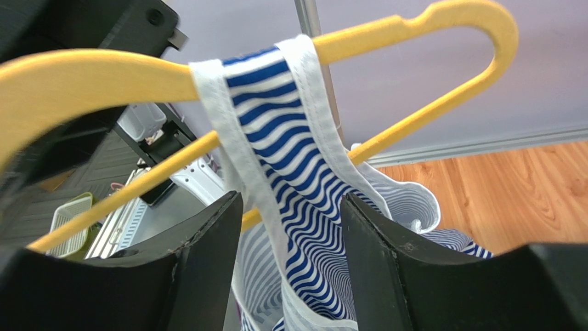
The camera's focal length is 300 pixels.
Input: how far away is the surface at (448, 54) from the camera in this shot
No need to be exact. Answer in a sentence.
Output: From the viewpoint of this photo, the surface at (448, 54) is 54 cm away.
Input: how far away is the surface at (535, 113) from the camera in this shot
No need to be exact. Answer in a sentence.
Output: From the viewpoint of this photo, the surface at (535, 113) is 61 cm away.
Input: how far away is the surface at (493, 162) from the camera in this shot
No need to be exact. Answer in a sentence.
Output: From the viewpoint of this photo, the surface at (493, 162) is 58 cm away.
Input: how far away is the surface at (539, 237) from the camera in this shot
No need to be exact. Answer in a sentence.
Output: From the viewpoint of this photo, the surface at (539, 237) is 47 cm away.
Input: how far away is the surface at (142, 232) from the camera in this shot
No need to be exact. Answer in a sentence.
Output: From the viewpoint of this photo, the surface at (142, 232) is 74 cm away.
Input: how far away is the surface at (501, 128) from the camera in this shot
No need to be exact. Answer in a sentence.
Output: From the viewpoint of this photo, the surface at (501, 128) is 65 cm away.
